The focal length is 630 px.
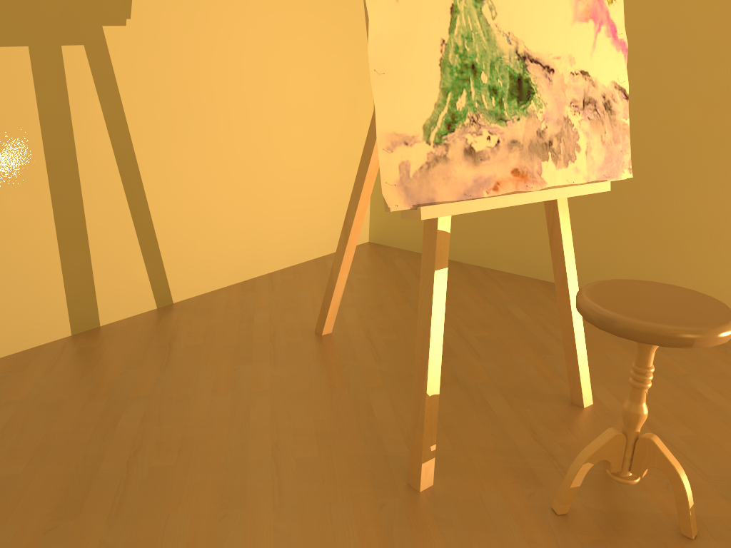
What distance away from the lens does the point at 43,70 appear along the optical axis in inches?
86.9

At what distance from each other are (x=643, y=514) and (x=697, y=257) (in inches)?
67.5

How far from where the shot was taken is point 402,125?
1436 mm

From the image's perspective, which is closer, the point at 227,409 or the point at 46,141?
the point at 227,409

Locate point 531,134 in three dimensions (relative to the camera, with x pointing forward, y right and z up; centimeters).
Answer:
(172, 45, 38)

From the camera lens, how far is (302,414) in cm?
199

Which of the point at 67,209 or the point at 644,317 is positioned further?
the point at 67,209

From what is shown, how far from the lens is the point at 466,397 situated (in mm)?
2132

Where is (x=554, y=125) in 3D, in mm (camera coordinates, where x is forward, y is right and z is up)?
(1782, 532, 417)

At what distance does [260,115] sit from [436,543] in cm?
223

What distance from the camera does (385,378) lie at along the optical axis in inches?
88.4

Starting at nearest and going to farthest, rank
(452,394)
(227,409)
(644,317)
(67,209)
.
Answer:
1. (644,317)
2. (227,409)
3. (452,394)
4. (67,209)

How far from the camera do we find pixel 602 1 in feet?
6.25

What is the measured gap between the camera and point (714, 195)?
283cm

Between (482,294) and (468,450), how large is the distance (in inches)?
55.4

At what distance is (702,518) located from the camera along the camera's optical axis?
5.19 ft

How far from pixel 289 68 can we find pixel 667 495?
2494 millimetres

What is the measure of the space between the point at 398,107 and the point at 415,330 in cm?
140

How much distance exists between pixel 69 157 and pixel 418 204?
1526mm

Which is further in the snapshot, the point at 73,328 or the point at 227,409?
the point at 73,328

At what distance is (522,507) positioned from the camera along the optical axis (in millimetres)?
1597

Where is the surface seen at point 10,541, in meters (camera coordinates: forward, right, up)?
(1.42, -0.80, -0.60)

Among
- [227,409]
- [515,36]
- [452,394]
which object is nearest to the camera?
[515,36]
